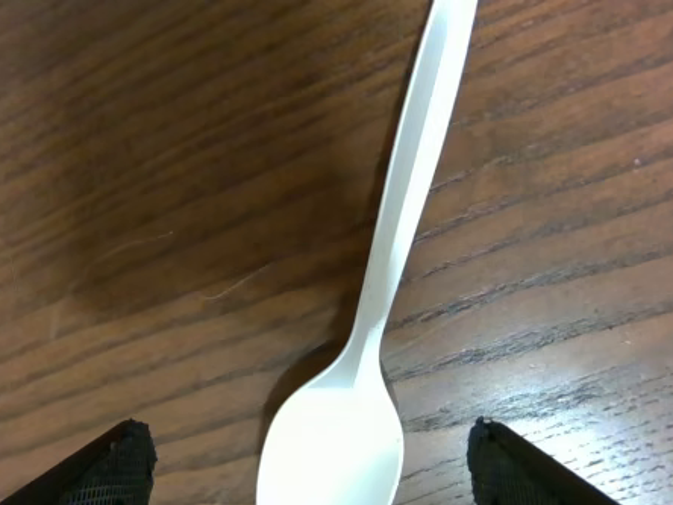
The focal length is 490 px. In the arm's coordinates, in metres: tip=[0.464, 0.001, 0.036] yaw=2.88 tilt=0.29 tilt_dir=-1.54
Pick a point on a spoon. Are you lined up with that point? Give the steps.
Spoon: pixel (329, 469)
Spot straight below the gripper: (313, 378)
Error right in the picture ≈ 0.006 m
Error up in the picture ≈ -0.025 m
Picture right, in the arm's axes = (cos(yaw), sin(yaw)) = (cos(2.88), sin(2.88)) = (-0.966, 0.259)
Picture up, in the arm's axes = (-sin(yaw), cos(yaw)) = (-0.259, -0.966)
Move = error right × picture right + error up × picture up = 0.006 × (-0.966, 0.259) + (-0.025) × (-0.259, -0.966) = (0.001, 0.026) m
New position = tip + move = (0.464, 0.001) + (0.001, 0.026) = (0.465, 0.027) m
Length of the move = √(0.001² + 0.026²) = 0.026 m
Lined up (within 0.02 m)? 0.026 ≥ 0.02, so no
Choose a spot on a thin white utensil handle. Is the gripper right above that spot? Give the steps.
Thin white utensil handle: pixel (434, 81)
Spot straight below the gripper: (313, 378)
Error right in the picture ≈ 0.029 m
Error up in the picture ≈ 0.075 m
Picture right, in the arm's axes = (cos(yaw), sin(yaw)) = (cos(2.88), sin(2.88)) = (-0.966, 0.259)
Picture up, in the arm's axes = (-sin(yaw), cos(yaw)) = (-0.259, -0.966)
Move = error right × picture right + error up × picture up = 0.029 × (-0.966, 0.259) + 0.075 × (-0.259, -0.966) = (-0.047, -0.065) m
New position = tip + move = (0.464, 0.001) + (-0.047, -0.065) = (0.417, -0.064) m
Length of the move = √((-0.047)² + (-0.065)²) = 0.080 m
Lined up (within 0.02 m)? 0.080 ≥ 0.02, so no
